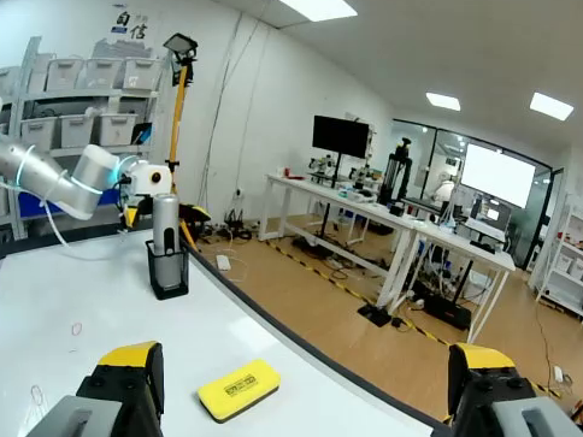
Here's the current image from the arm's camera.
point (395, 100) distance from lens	474 cm
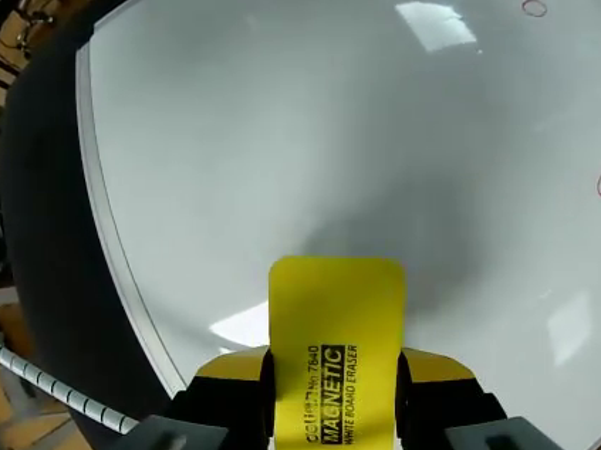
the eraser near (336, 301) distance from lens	10 cm
